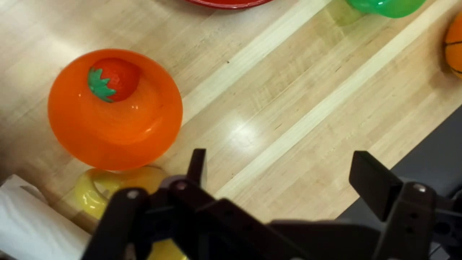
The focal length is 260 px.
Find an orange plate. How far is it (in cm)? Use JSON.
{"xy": [117, 134], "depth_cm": 29.4}
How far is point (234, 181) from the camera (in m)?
0.36
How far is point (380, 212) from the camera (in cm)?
13.0
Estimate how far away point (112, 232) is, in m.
0.09
